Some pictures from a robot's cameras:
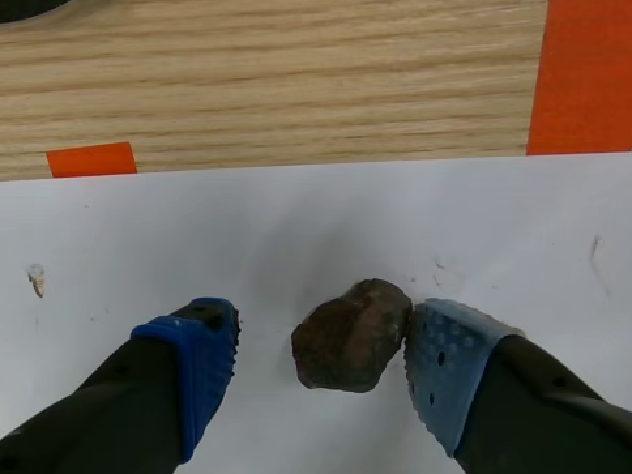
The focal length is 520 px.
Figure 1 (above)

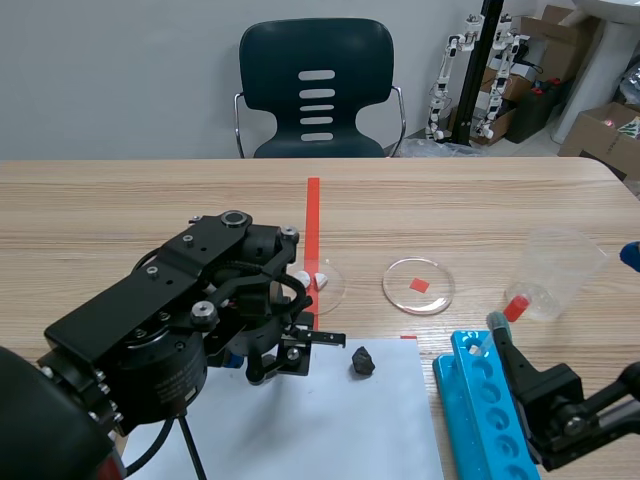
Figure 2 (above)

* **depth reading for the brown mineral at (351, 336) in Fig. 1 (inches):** 5
